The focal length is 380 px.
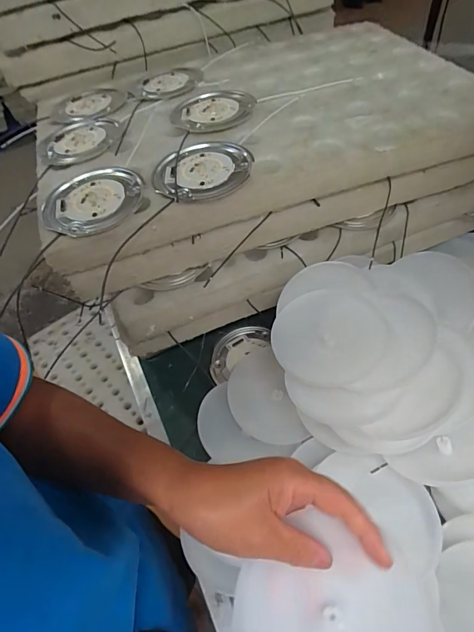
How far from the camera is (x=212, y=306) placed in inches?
17.13

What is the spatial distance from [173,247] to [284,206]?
0.413 ft

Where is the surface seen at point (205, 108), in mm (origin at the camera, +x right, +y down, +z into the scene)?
(-40, -258, 477)

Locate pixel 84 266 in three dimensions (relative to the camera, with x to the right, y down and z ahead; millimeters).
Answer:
(-153, -49, 386)

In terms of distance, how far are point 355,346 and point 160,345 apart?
0.222m

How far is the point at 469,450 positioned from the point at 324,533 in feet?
0.619

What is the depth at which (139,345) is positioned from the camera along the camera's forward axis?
442 mm

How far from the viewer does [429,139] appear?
16.15 inches

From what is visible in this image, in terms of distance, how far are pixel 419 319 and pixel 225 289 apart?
0.650ft

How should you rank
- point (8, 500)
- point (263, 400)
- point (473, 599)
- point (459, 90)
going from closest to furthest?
1. point (8, 500)
2. point (473, 599)
3. point (263, 400)
4. point (459, 90)

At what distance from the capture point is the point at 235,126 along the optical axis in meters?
0.454

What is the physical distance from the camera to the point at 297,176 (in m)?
0.386

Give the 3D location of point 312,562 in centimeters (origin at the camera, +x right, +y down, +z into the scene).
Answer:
(4.6, 15.0, 23.4)

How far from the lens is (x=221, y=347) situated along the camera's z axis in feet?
1.684

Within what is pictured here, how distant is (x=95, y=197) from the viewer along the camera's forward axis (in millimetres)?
391

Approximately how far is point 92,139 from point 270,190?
24.6cm

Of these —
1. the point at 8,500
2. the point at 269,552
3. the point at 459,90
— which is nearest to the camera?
the point at 8,500

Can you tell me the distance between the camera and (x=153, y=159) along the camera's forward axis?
1.411ft

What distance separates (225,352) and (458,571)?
0.326 m

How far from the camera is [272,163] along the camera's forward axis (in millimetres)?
408

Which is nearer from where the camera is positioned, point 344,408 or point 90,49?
point 344,408

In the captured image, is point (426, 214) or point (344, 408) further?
point (426, 214)

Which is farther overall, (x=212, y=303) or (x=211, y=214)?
(x=212, y=303)
